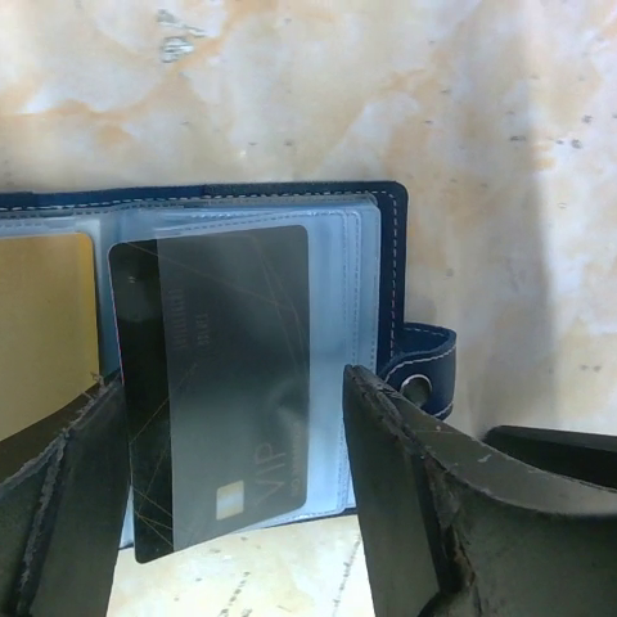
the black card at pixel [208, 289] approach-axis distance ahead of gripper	1.1 centimeters
